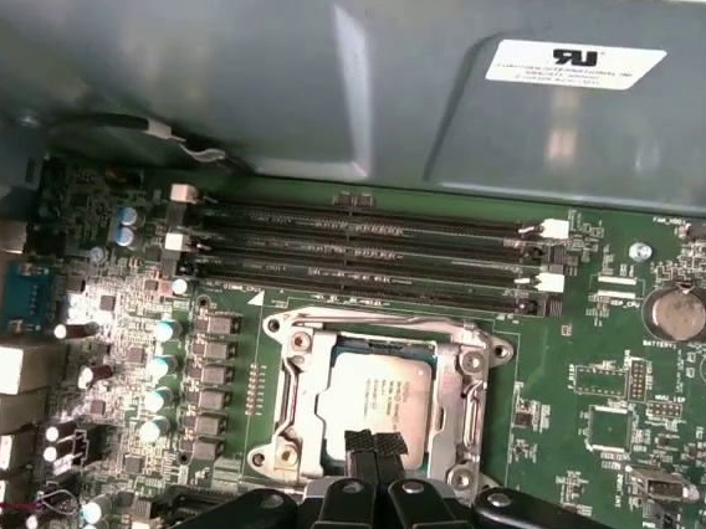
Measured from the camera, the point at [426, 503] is 0.107 m away.
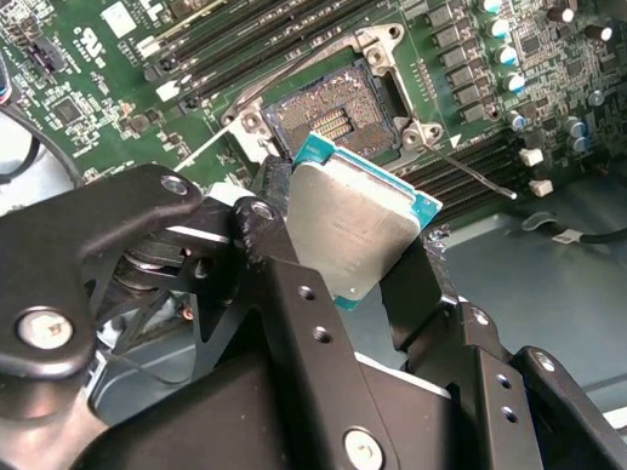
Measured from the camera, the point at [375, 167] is 0.142 m away.
